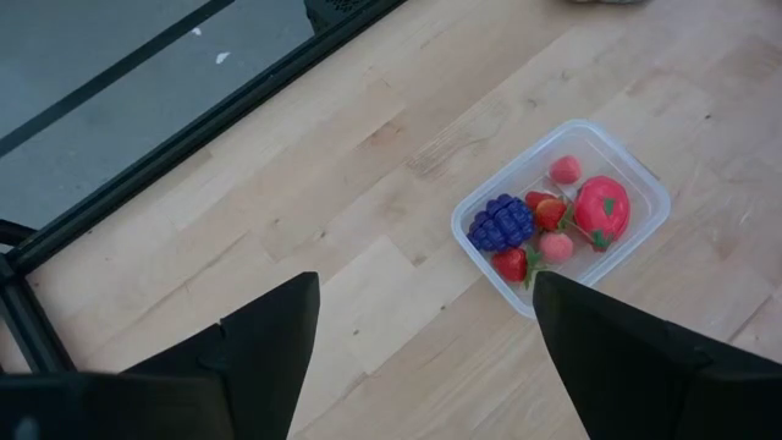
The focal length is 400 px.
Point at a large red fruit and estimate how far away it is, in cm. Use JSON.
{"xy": [601, 215], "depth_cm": 34.5}
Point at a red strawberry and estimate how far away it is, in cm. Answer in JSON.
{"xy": [552, 208], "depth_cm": 35.3}
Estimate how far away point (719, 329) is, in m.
0.36
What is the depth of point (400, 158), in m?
0.42
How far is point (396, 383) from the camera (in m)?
0.36
